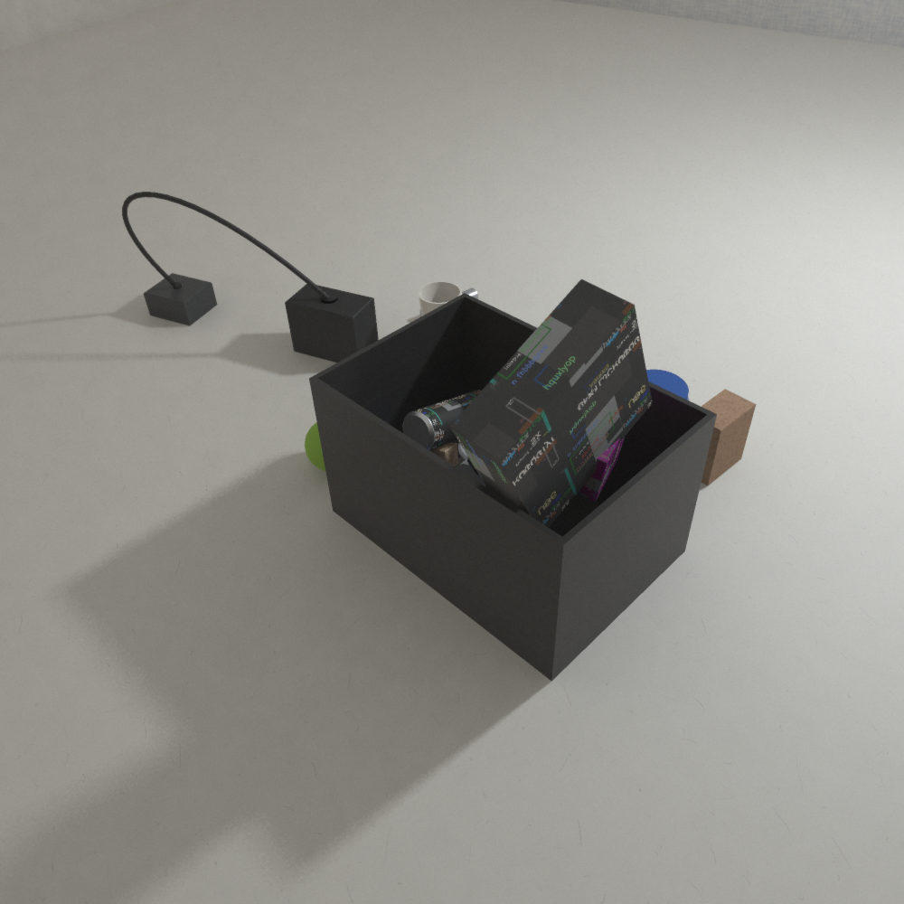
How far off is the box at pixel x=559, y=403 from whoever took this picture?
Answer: ~0.731 m.
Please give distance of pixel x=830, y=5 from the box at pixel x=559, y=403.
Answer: ~2.571 m.
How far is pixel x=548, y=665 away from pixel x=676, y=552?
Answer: ~0.237 m.
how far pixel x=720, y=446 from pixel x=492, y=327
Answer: ~0.338 m.
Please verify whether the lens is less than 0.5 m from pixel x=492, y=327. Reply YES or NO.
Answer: NO.
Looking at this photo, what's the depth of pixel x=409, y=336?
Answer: ~1.040 m.
